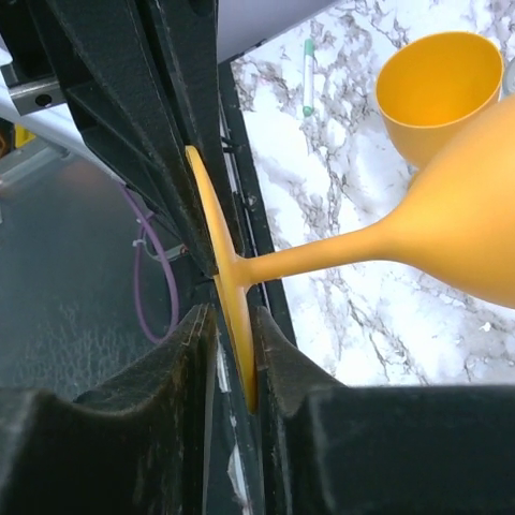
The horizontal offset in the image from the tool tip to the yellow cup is 16.3 cm right.
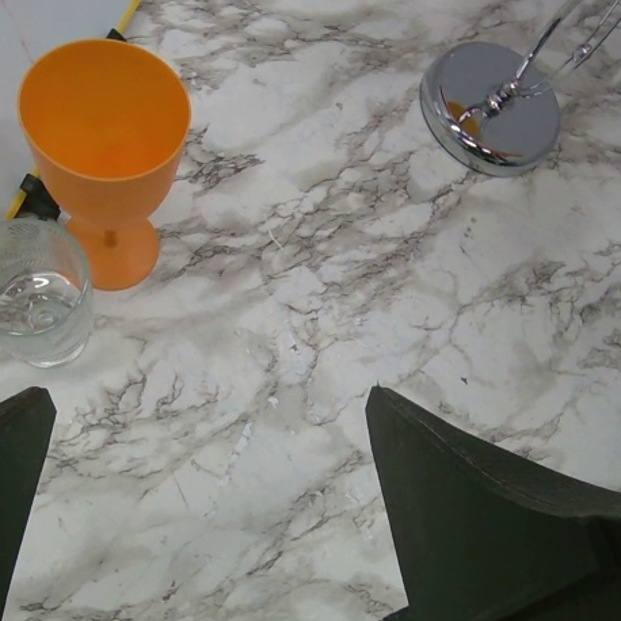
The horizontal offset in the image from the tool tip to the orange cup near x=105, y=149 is 7.4 cm left.
